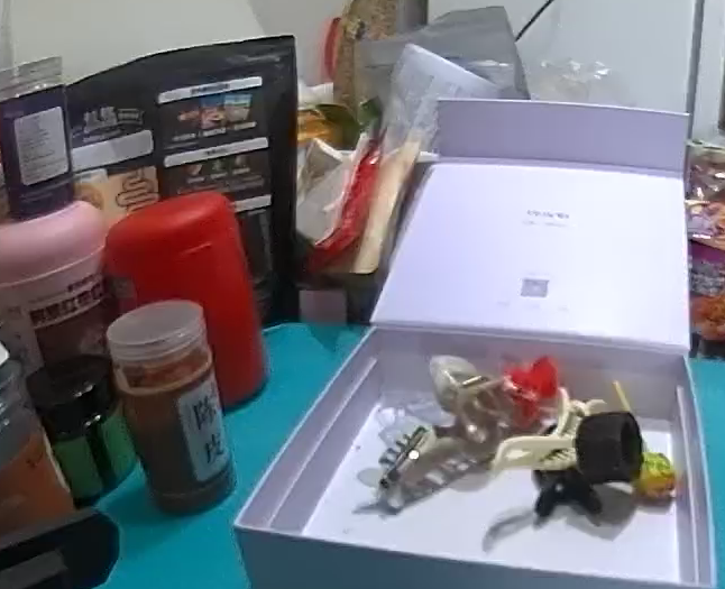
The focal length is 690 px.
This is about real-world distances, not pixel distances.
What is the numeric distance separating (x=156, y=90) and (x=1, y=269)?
18.9cm

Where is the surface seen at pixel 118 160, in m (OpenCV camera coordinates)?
(-0.207, -0.119, 0.553)

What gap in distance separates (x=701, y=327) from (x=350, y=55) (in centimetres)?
51.1

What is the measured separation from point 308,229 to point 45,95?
0.851ft

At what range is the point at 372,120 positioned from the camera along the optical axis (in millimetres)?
825

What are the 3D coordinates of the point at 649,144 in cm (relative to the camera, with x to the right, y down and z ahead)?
(24.4, -14.3, 57.0)

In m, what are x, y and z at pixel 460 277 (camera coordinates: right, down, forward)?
(0.072, -0.013, 0.510)

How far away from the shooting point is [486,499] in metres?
0.387

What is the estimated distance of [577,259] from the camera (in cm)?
50.2

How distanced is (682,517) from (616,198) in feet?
0.976

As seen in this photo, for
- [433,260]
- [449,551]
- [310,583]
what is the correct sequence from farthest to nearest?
[433,260] → [449,551] → [310,583]

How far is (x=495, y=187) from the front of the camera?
0.589 metres

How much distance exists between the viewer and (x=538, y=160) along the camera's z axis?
0.611m

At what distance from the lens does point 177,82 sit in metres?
0.550

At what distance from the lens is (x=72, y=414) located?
419mm

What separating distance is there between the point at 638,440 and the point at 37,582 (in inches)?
13.20

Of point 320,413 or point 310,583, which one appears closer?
point 310,583

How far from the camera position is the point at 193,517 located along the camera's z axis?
40.5cm

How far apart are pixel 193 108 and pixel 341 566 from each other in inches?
15.97

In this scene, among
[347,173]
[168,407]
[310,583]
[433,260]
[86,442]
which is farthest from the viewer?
[347,173]

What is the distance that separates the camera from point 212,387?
1.318 feet

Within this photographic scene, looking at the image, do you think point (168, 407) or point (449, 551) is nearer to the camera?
point (449, 551)

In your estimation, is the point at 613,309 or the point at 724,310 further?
the point at 724,310
